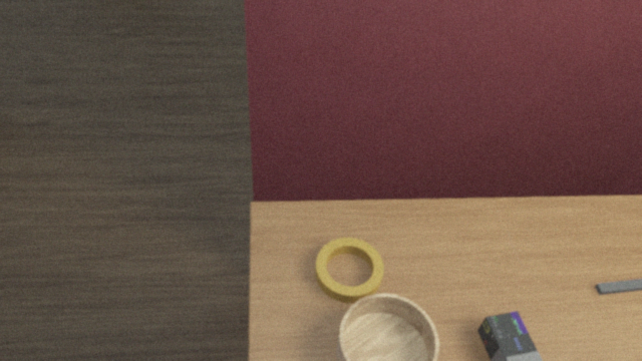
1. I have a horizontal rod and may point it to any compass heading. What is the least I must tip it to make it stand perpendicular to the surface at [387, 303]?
0°.
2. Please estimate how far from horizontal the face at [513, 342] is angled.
0°.
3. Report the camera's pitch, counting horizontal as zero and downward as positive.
48°.
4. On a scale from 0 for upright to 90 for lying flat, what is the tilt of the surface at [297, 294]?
90°.
